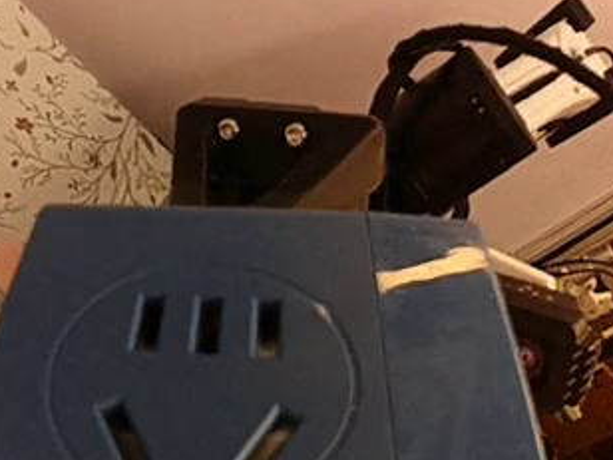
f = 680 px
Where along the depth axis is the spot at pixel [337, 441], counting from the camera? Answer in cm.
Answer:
About 6.1 centimetres
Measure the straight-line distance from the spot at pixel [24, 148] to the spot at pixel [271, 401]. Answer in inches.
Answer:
About 20.9 inches
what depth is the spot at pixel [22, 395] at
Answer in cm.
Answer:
About 6.1 centimetres
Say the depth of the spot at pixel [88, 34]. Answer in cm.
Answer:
About 72.2 centimetres
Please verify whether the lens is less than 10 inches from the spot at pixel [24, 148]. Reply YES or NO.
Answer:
NO
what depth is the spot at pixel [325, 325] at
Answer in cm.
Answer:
About 7.1 centimetres
